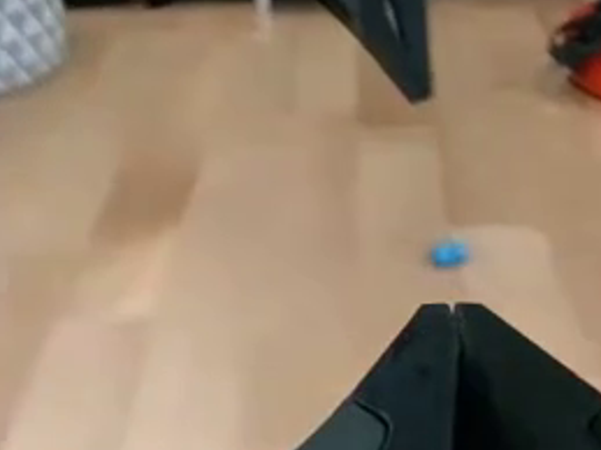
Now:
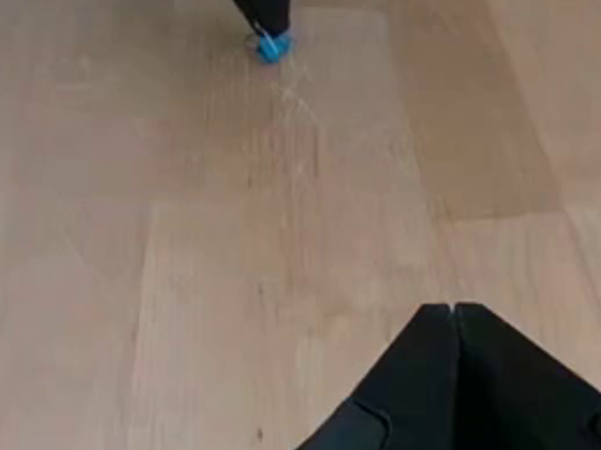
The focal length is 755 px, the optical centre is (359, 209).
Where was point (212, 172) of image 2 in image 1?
hidden
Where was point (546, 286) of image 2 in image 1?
out of view
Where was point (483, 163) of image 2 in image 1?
out of view
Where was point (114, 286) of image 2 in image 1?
out of view
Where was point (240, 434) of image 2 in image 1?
out of view
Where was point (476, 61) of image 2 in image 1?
out of view
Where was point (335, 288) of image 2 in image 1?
out of view
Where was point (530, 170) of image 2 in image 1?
out of view
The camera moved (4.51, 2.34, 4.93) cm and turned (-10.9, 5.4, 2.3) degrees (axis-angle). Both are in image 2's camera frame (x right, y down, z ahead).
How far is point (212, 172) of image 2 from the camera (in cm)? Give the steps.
In image 1: hidden, so can't triangulate
Estimated depth ≈ 27.3 cm
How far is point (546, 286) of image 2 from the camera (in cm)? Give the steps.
In image 1: out of view, so can't triangulate
Estimated depth ≈ 24.0 cm
